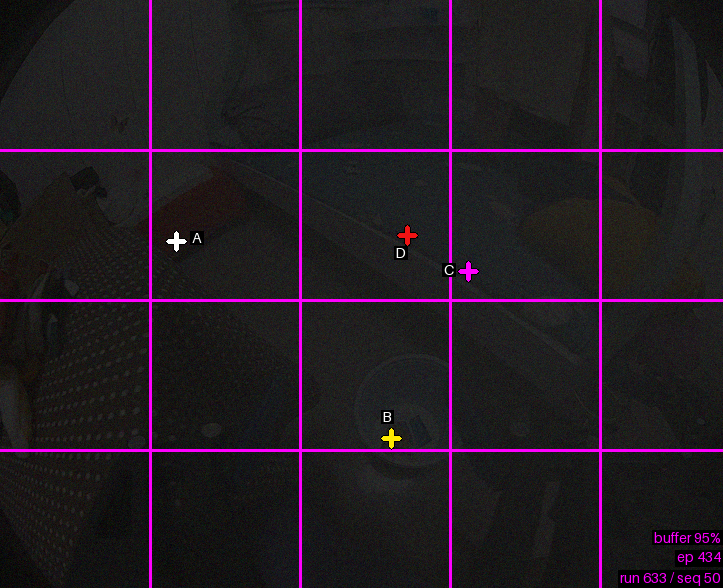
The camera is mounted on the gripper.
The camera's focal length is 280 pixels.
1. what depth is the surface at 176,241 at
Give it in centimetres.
118.2
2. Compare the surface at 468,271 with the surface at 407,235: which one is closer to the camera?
surface at 468,271
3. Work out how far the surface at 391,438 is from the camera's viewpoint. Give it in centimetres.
65.1
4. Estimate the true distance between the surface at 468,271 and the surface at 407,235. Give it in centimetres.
16.4
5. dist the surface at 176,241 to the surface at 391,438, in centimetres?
134.5
